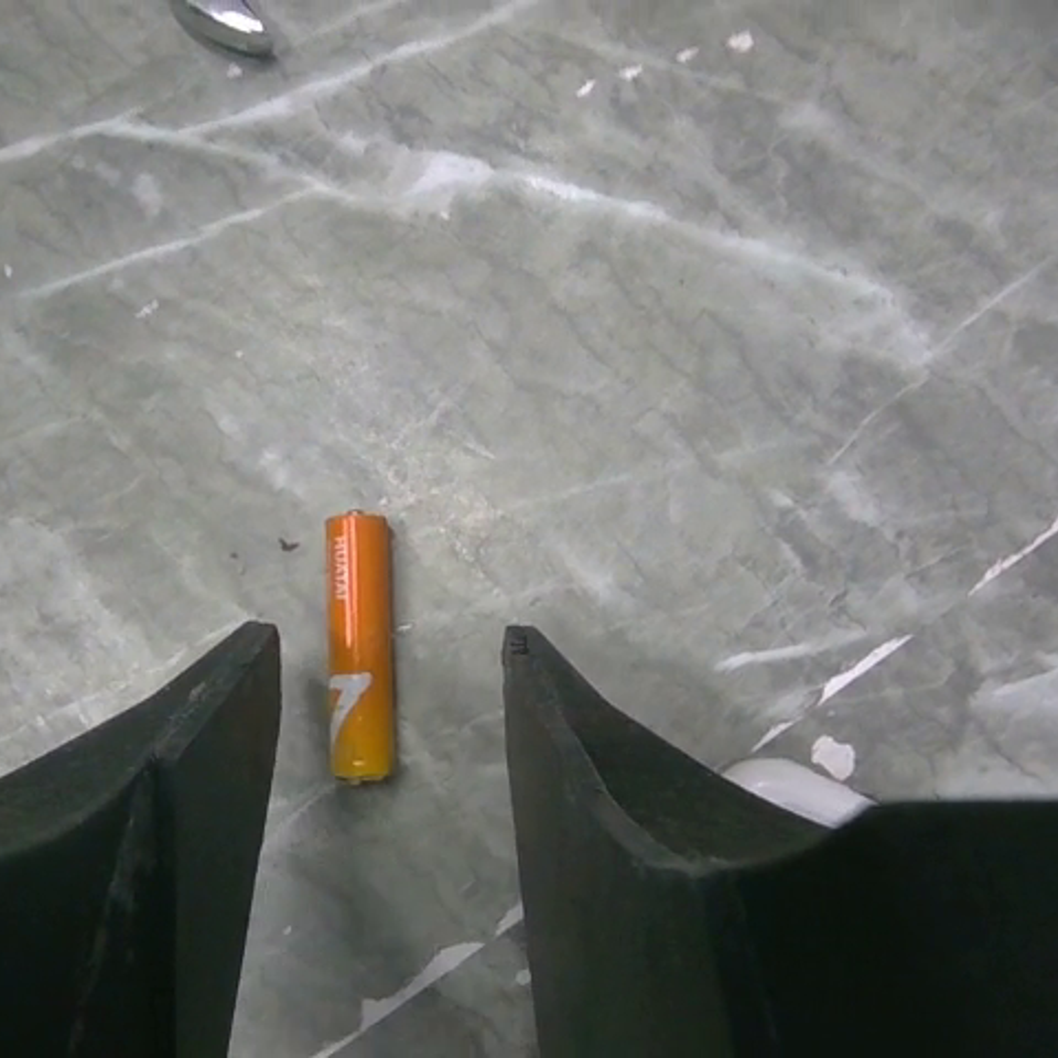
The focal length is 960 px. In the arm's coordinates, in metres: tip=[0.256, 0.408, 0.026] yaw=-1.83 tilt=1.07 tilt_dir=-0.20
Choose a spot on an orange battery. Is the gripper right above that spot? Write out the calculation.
Orange battery: at (360, 644)
Spot straight below the gripper: (394, 648)
Offset right in the picture ≈ -0.005 m
Offset up in the picture ≈ 0.001 m
Picture right, in the arm's axes = (cos(yaw), sin(yaw)) = (cos(-1.83), sin(-1.83)) = (-0.256, -0.967)
Picture up, in the arm's axes = (-sin(yaw), cos(yaw)) = (0.967, -0.256)
Move = offset right × picture right + offset up × picture up = -0.005 × (-0.256, -0.967) + 0.001 × (0.967, -0.256) = (0.002, 0.005) m
Target = tip + move = (0.256, 0.408) + (0.002, 0.005) = (0.258, 0.413) m
Length of the move = √(0.002² + 0.005²) = 0.005 m
Lined up (within 0.02 m)? 0.005 < 0.02, so yes
